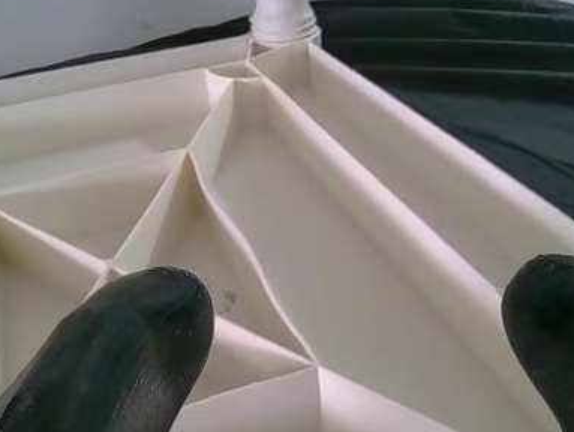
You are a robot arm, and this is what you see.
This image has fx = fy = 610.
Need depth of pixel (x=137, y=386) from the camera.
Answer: I'd estimate 7.2 centimeters.
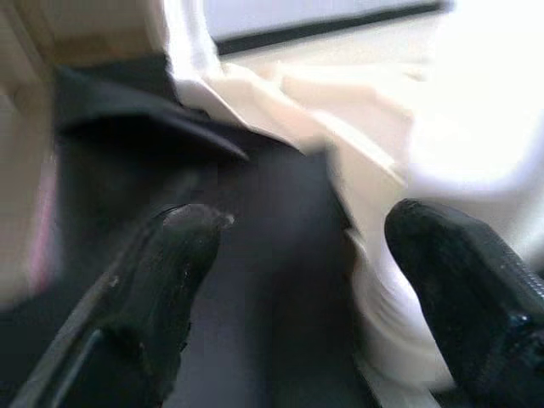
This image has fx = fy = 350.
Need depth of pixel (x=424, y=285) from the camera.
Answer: I'd estimate 8.2 centimeters.
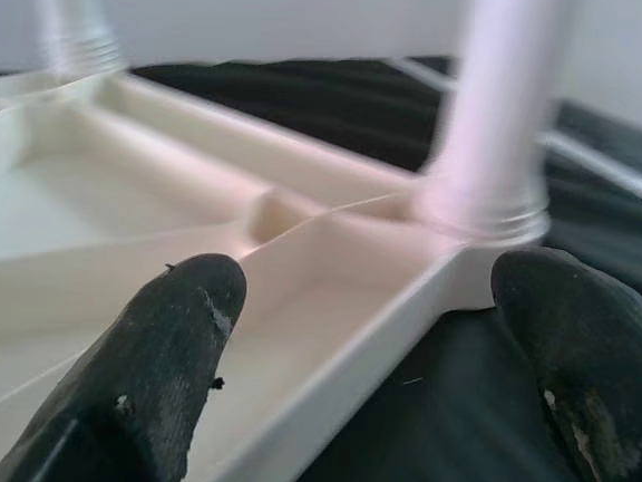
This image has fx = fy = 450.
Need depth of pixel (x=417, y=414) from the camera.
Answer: I'd estimate 19.1 centimeters.
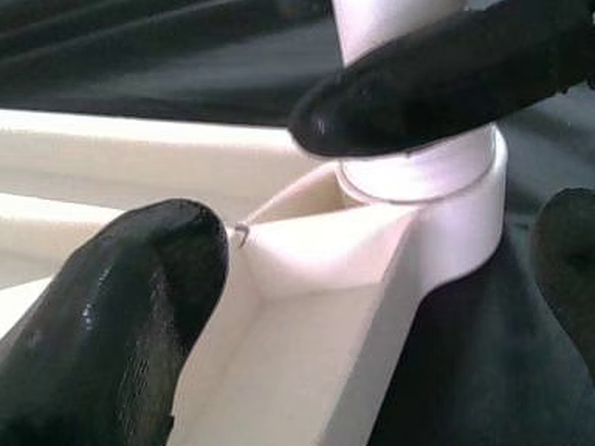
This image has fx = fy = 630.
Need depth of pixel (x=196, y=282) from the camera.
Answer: I'd estimate 9.1 centimeters.
